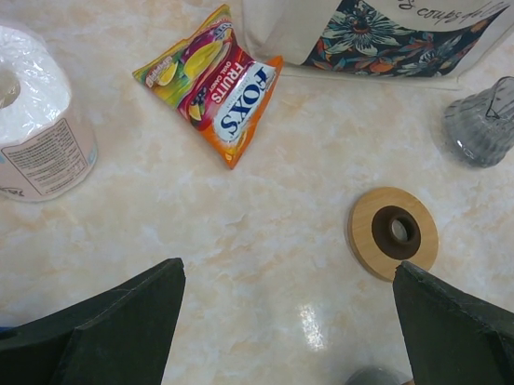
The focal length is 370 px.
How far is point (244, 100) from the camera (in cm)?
37.9
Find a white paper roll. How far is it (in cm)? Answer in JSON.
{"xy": [38, 143], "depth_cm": 27.1}
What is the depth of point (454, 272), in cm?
46.3
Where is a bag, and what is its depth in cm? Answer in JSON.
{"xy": [414, 41], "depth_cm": 39.6}
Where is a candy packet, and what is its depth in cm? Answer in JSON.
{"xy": [206, 76], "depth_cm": 38.1}
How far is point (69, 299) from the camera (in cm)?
33.2
